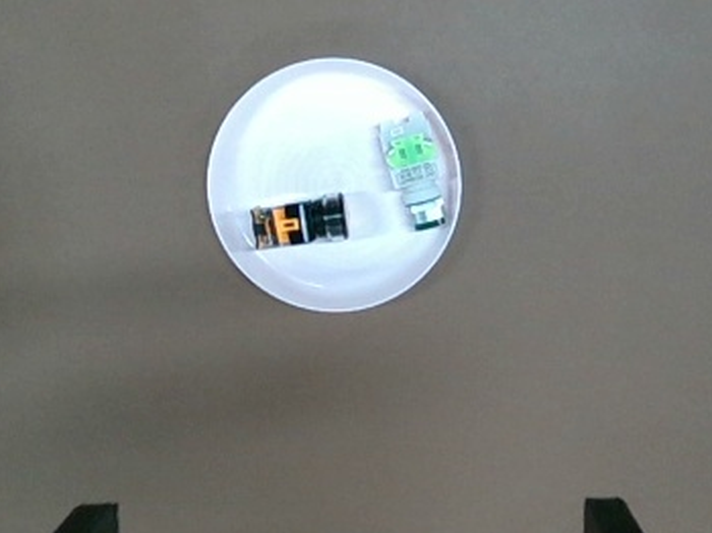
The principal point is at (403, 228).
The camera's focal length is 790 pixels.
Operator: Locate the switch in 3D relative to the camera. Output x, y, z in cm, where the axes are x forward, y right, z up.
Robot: 58.5, -7.8, 0.2
